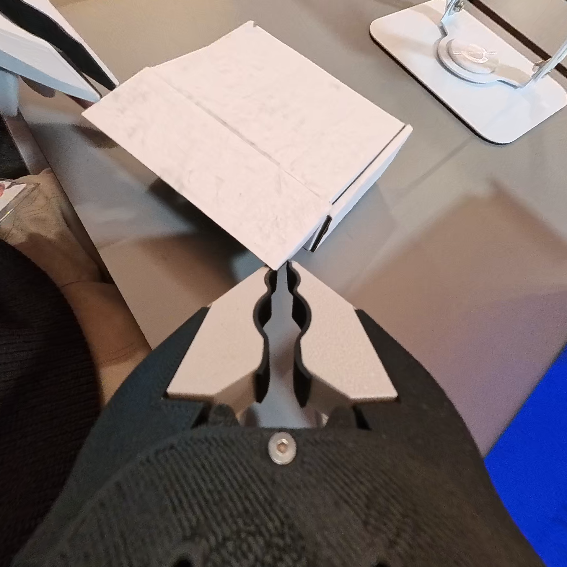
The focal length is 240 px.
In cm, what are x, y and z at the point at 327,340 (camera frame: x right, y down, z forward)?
(1.5, 1.9, 8.0)

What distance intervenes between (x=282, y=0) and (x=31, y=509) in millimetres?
537

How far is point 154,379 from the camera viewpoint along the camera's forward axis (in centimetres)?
6.8

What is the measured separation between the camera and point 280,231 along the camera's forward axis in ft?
0.42

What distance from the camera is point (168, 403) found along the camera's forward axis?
0.06 metres

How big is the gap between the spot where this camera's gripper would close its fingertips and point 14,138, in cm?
54.9

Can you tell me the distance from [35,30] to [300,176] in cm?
17.7

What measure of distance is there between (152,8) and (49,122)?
18.7 cm

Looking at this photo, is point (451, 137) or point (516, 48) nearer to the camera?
point (451, 137)

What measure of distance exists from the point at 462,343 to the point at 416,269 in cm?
6.7

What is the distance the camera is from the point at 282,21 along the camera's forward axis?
0.938 ft

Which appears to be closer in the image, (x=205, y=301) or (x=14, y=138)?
(x=205, y=301)

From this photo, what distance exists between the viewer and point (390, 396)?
2.52 inches

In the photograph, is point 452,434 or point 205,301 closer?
point 452,434

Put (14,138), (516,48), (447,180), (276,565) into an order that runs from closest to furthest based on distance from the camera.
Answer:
(276,565) → (447,180) → (516,48) → (14,138)

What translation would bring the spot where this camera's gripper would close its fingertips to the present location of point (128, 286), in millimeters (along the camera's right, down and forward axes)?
(-112, 16, 18)

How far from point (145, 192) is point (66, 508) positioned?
20.4 cm

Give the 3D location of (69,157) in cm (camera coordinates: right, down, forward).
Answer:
(-17.7, -10.4, 19.7)

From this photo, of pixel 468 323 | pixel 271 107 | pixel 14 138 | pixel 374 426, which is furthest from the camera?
pixel 14 138

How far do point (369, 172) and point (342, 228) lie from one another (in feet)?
0.18

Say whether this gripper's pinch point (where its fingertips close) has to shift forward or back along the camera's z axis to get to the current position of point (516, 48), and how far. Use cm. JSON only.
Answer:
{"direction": "forward", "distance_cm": 17.1}

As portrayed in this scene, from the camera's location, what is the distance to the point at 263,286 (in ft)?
0.35

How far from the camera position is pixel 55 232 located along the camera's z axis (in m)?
0.26

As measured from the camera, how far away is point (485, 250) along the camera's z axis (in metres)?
0.21

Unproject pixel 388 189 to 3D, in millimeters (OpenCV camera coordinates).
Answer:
(99, -89, 224)

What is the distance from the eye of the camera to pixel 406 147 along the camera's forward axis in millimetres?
244

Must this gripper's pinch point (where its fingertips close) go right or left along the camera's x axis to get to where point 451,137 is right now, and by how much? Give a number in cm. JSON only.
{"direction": "right", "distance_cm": 18.1}
